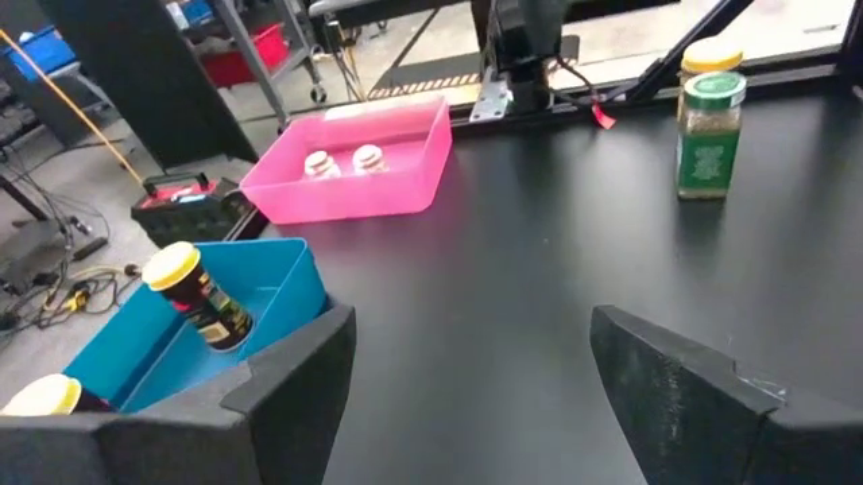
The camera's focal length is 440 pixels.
Operator: If the yellow lid @ <171, 263> slid into the green-lidded jar @ <715, 89>, which way would the green-lidded jar @ <715, 89> get knocked from the camera's view, right or left?
A) left
B) right
Robot: B
Operator: In which direction, left or right, would the green-lidded jar @ <715, 89> travel across the frame if it were brought toward the middle?
A) left
B) right
Robot: A
Operator: The yellow lid @ <171, 263> never gets reached by a sideways scan starting at the image centre if the scan goes which way, right or left?
A) right
B) left
Robot: A
